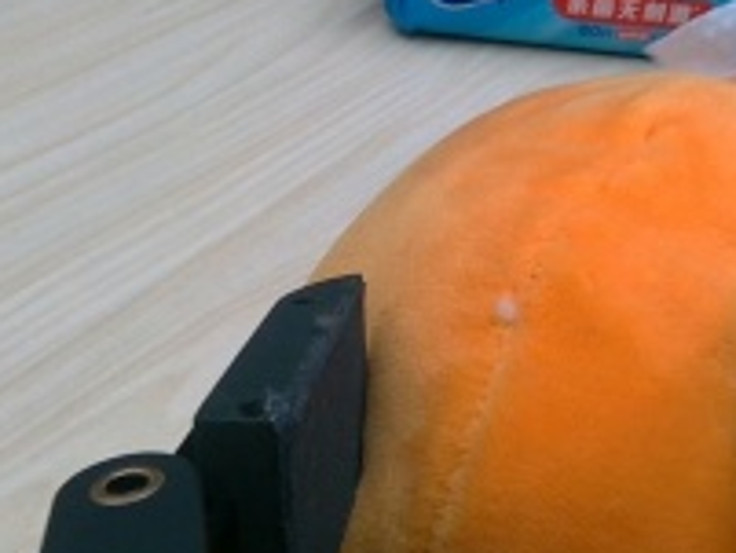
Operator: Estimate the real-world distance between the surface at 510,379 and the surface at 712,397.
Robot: 2.3 cm
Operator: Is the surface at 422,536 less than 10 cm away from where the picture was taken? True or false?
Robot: true
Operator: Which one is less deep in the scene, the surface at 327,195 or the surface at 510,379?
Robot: the surface at 510,379
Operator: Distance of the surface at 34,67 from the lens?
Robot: 32.4 cm
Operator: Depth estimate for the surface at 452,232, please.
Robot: 10.5 cm
